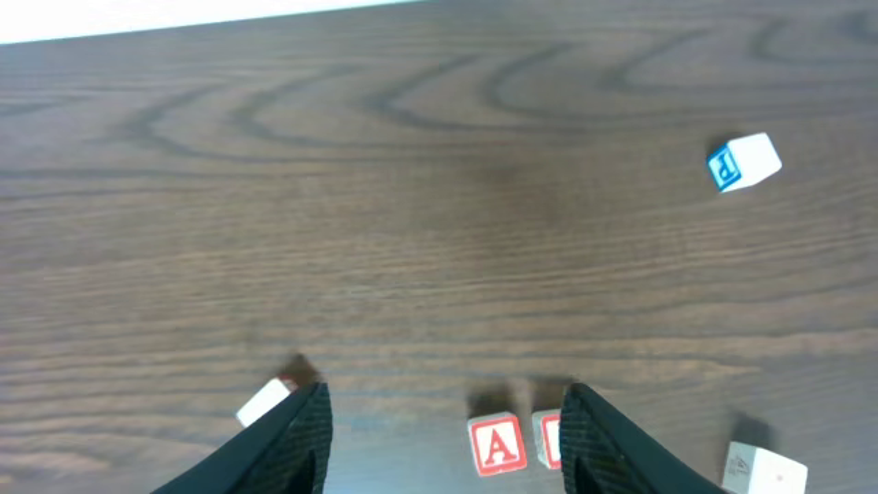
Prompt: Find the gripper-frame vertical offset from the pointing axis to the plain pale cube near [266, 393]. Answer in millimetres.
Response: 132 mm down.

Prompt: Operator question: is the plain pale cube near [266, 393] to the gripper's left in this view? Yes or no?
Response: Yes.

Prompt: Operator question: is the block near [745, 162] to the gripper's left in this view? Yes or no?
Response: No.

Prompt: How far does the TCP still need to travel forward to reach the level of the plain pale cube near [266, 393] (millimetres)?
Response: Around 138 mm.

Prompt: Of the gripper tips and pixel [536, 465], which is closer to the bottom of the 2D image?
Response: Pixel [536, 465].

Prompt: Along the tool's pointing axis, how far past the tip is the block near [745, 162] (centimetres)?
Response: Around 24.7 cm.

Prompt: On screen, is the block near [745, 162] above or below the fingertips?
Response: Above.

